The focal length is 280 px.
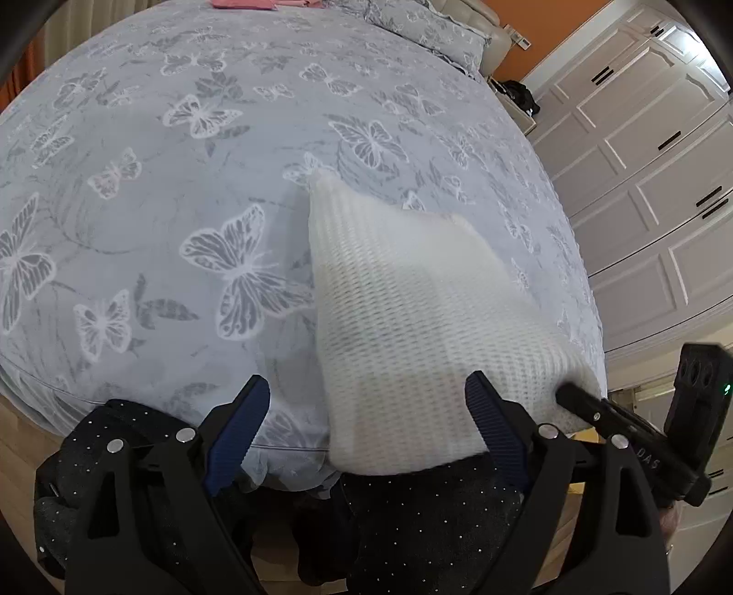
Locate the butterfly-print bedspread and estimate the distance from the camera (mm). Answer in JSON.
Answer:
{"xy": [183, 160], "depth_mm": 235}

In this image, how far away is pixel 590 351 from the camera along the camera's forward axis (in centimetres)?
51.8

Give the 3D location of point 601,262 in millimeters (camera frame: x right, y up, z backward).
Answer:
(1227, 194, -1075)

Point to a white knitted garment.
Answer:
(412,320)

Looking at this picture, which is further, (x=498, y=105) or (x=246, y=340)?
(x=498, y=105)

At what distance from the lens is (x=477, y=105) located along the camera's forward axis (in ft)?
2.635

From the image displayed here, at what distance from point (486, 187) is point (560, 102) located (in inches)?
74.73

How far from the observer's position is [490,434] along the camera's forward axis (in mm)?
90

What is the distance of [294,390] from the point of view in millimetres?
210

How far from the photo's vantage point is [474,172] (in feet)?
1.668

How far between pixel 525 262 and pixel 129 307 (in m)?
0.573

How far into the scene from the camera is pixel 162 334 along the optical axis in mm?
172

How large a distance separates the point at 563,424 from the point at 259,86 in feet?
1.899

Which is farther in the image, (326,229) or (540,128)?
(540,128)

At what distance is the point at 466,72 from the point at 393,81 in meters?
0.887

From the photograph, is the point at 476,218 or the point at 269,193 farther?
the point at 476,218

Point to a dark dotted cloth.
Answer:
(412, 526)

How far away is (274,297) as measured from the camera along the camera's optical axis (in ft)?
0.747

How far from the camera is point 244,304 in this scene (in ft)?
0.702

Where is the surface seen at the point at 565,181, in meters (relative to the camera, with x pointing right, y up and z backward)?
(1.262, 0.750, -1.340)
